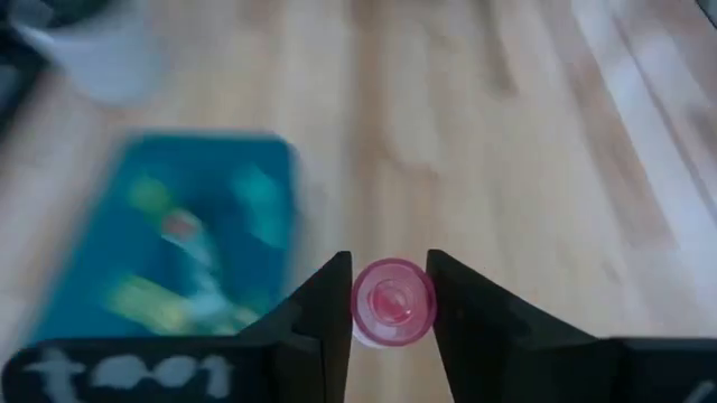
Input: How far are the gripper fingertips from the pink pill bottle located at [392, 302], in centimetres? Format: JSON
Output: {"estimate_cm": 1.9}
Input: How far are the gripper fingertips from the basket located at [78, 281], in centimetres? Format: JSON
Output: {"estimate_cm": 20.9}
